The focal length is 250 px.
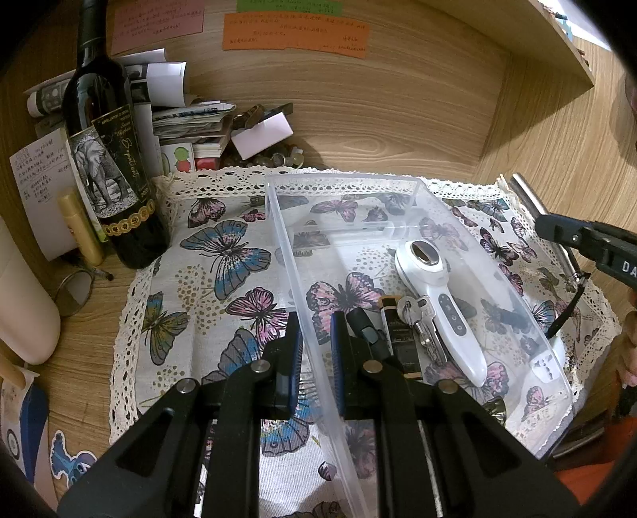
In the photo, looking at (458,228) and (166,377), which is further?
(458,228)

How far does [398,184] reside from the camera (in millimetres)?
228

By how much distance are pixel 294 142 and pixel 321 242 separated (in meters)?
0.198

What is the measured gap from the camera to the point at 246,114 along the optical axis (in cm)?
25.1

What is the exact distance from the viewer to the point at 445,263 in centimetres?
20.7

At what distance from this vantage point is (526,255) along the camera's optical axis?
0.297 metres

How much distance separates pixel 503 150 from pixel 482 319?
39.0 centimetres

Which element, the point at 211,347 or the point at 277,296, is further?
the point at 277,296

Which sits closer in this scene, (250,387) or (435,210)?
(250,387)

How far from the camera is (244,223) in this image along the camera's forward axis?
10.15 inches

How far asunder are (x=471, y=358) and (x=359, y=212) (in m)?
0.179

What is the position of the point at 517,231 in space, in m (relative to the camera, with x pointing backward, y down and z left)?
(-0.344, -0.048, -0.373)

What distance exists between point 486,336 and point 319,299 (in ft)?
0.555

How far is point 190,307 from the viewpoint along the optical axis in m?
0.183

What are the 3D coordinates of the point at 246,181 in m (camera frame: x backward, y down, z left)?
(-0.266, -0.088, 0.083)

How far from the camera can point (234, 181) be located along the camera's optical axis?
0.262m

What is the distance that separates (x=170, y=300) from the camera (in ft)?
0.606

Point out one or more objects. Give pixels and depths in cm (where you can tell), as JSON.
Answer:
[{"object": "black lighter", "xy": [398, 339], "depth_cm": 17.0}, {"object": "dark wine bottle", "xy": [107, 159]}, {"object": "beige cylinder", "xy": [24, 307]}, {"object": "clear plastic bin", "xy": [421, 187]}, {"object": "butterfly cloth", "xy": [223, 255], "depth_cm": 22.6}]
